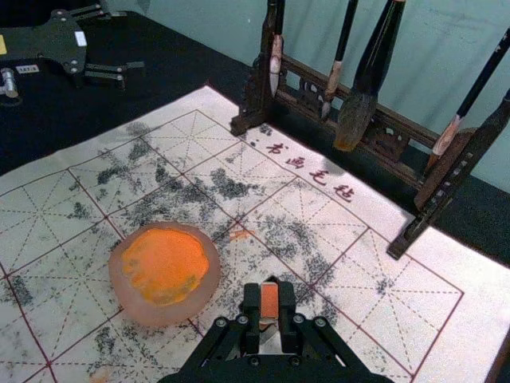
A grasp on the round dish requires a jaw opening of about 3.7 inches.
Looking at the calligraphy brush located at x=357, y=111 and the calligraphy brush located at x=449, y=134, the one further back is the calligraphy brush located at x=357, y=111.
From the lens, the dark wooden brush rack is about 12.1 inches away.
